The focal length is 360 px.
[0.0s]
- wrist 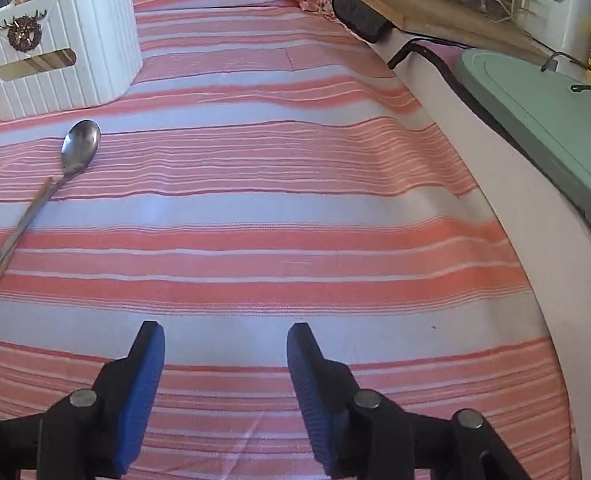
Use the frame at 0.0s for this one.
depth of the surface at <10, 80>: 24.2cm
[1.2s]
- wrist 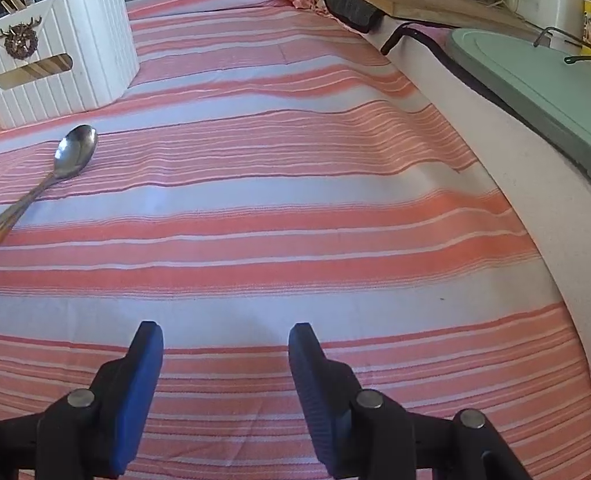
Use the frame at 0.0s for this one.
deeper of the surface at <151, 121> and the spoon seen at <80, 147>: the surface at <151, 121>
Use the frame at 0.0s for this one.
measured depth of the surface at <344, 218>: 19.8cm
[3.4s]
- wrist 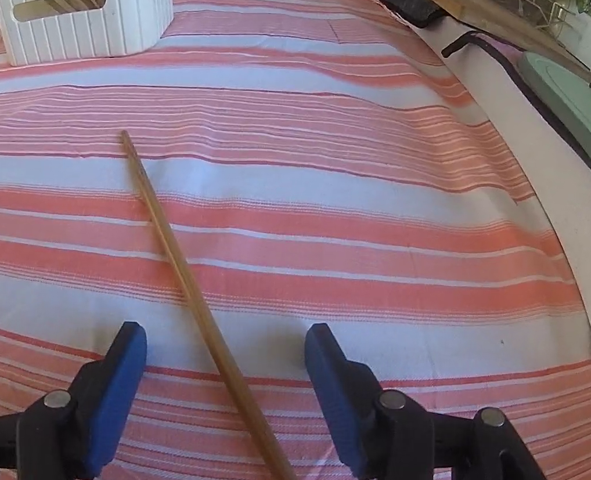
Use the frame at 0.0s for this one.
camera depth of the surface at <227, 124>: 26.2cm
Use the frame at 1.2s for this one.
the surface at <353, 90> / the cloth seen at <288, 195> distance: 14.0cm
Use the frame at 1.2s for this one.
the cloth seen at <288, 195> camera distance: 19.7cm
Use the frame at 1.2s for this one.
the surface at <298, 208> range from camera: 19.0cm
